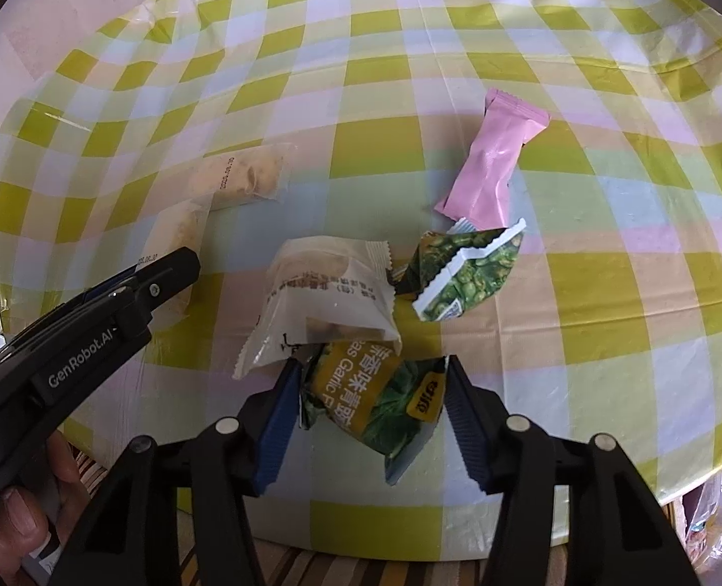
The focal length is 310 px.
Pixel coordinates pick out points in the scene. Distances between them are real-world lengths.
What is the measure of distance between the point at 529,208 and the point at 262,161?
0.512 ft

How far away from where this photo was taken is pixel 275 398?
90 millimetres

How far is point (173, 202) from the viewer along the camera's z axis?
0.201 meters

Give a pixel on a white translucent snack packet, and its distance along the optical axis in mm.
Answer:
(329, 294), 107 mm

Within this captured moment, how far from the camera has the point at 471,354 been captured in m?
0.125

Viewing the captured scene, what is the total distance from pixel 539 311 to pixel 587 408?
0.051 metres

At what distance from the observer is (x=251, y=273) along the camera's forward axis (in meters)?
0.161

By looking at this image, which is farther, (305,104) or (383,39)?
(383,39)

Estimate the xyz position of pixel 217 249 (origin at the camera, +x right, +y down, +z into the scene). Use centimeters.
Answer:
(-8.7, -2.6, 17.2)

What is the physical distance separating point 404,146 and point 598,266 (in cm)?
13.3

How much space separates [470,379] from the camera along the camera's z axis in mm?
121

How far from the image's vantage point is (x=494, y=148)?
0.436 ft

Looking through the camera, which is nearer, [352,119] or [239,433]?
[239,433]

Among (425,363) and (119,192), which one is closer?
(425,363)

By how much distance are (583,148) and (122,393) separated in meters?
0.345

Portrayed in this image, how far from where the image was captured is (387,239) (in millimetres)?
153

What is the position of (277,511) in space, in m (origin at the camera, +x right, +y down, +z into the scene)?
(-0.039, 0.100, 0.113)

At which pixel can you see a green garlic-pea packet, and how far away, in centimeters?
(374, 395), 10.8 centimeters

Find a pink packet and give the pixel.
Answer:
[496,163]

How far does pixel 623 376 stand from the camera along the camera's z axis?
0.104m
